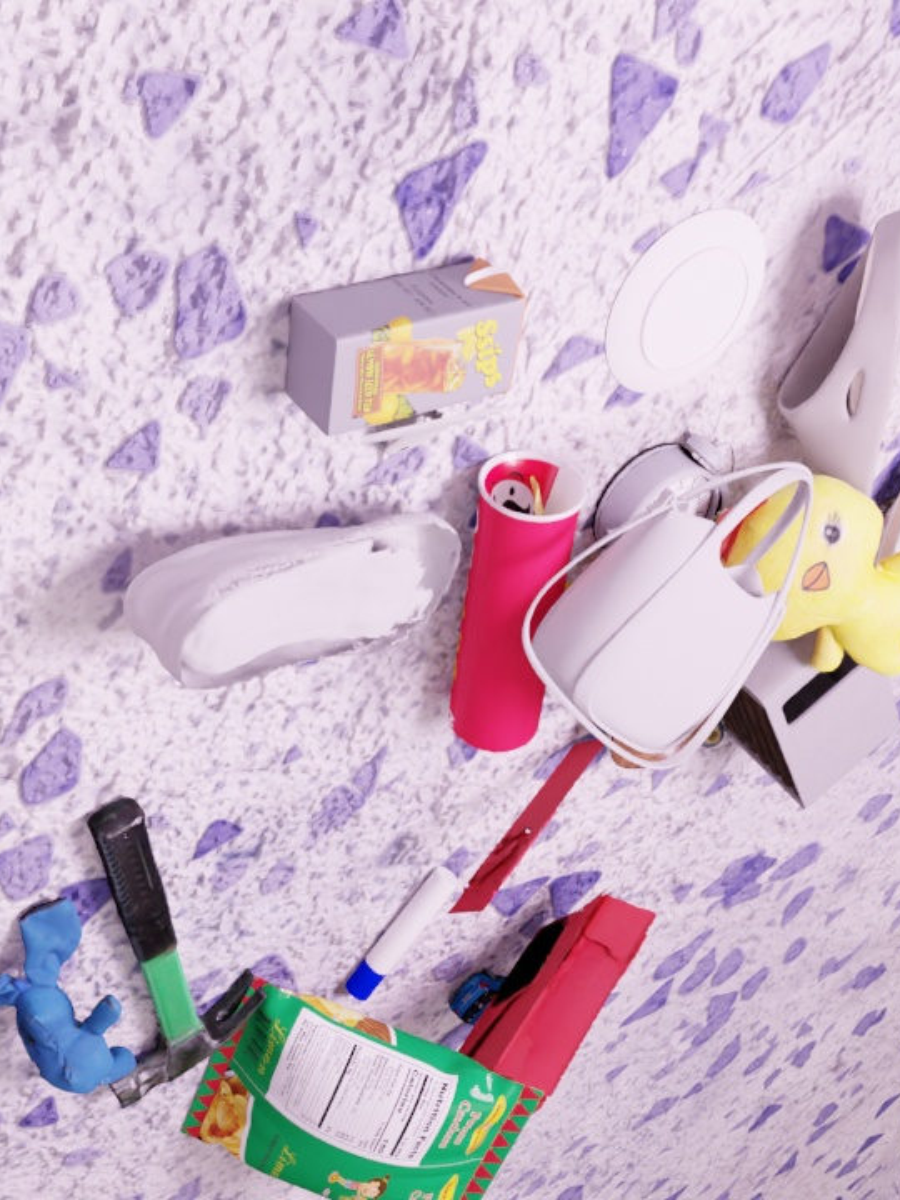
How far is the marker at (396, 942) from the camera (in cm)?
128.2
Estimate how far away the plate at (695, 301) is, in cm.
100.4
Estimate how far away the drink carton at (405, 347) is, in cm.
84.5
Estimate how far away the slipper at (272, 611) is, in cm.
90.2
